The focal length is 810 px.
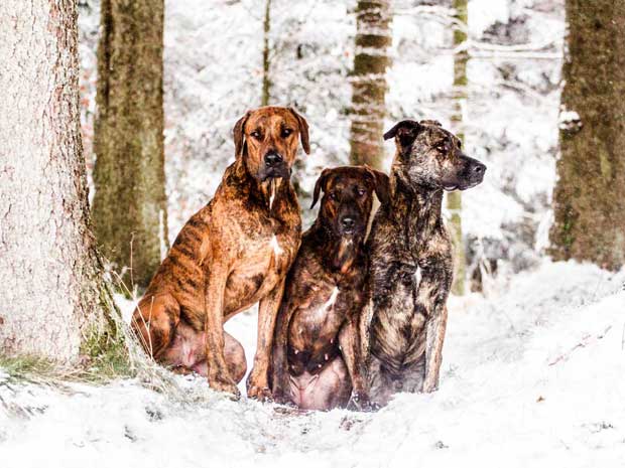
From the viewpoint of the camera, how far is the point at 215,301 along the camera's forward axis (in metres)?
5.27

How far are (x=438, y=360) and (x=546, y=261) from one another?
3080 millimetres

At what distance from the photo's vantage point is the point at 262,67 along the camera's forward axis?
43.1ft

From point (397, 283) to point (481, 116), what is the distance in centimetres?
999

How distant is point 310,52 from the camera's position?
13562 mm

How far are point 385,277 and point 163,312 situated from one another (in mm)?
1512

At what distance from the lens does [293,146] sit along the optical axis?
5.49 metres

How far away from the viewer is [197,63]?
14188 millimetres

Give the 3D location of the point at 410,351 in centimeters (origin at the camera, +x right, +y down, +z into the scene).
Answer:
(70, 84, 573)

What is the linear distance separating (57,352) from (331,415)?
1804mm

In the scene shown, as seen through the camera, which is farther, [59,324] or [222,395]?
[222,395]

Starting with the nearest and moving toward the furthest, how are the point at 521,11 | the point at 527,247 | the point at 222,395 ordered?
the point at 222,395
the point at 521,11
the point at 527,247

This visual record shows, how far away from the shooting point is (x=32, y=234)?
4.08 meters

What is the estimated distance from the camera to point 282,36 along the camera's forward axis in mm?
12703

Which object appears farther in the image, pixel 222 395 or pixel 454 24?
pixel 454 24

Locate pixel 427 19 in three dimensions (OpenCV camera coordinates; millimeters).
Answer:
(1883, -3504, 13172)

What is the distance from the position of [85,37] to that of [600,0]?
350 inches

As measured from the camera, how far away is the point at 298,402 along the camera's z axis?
5.65 metres

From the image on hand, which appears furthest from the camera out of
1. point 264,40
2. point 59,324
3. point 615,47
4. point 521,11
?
point 521,11

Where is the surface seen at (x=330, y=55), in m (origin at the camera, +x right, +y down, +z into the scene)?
(0.29, -2.90, 13.12)

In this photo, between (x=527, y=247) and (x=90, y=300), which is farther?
(x=527, y=247)

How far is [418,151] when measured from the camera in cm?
562

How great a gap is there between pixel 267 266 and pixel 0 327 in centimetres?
183
